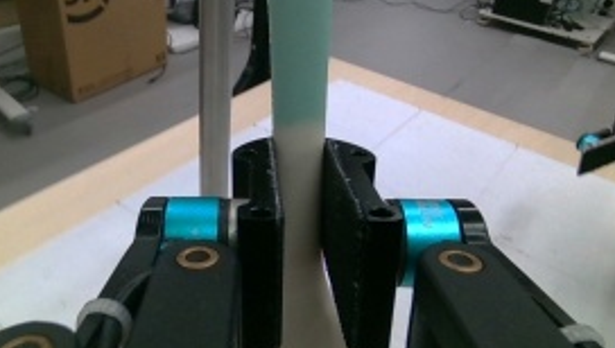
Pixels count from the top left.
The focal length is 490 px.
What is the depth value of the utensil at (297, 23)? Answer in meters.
0.09 meters

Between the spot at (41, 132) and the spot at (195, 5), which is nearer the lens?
The spot at (41, 132)

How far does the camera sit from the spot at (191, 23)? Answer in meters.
2.56 meters

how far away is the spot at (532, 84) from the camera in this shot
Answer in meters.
2.50 meters

